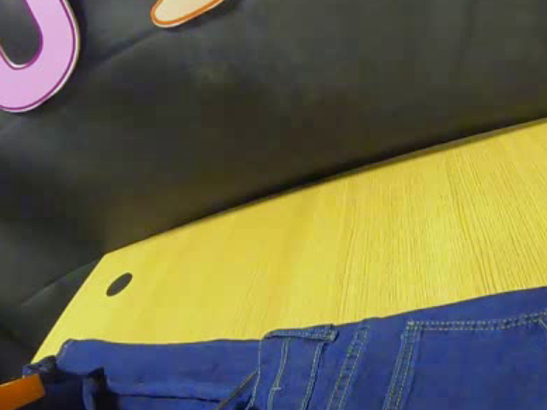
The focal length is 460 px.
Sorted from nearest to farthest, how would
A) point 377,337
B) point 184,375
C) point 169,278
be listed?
point 377,337 < point 184,375 < point 169,278

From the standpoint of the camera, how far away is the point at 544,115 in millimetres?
557

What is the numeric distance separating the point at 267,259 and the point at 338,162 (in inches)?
8.13

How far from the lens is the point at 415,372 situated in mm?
254

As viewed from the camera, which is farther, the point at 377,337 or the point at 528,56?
the point at 528,56

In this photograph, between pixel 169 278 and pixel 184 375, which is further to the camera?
pixel 169 278

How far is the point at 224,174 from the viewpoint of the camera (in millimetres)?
718

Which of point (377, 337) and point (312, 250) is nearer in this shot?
point (377, 337)

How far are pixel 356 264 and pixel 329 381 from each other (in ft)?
0.668

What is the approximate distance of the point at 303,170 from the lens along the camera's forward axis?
690 mm

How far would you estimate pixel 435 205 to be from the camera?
0.500 meters

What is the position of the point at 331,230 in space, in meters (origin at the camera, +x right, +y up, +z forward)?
(0.071, -0.037, 0.559)

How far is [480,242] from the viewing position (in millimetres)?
405

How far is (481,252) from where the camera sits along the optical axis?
391 mm

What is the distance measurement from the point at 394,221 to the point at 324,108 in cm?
22.4

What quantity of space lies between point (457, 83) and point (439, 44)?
6.9cm

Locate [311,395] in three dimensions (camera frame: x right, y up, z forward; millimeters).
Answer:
(20, -146, 283)

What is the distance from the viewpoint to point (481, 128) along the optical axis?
1.941 feet

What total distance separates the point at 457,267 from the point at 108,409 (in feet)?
1.304

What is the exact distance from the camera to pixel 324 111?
2.065ft

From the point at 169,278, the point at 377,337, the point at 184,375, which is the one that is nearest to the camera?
the point at 377,337

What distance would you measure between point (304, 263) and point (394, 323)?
0.227m

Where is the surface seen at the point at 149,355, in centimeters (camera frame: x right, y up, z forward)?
(-14.8, -18.2, 47.1)
